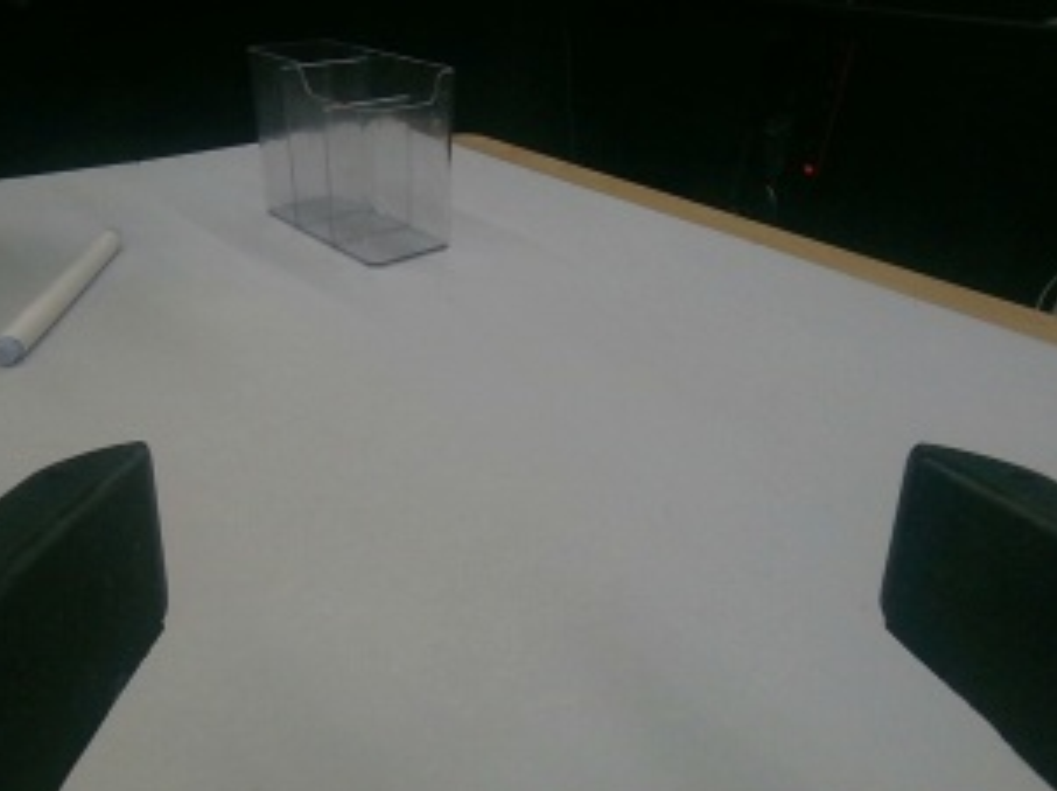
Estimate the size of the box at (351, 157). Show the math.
Real size ≈ 13.2 cm
Edge pixels: (351, 47), (351, 257)
Size in pixels = 257 - 47 = 210 px
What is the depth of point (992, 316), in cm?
44.3
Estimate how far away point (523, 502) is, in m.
0.267
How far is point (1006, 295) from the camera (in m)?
1.580
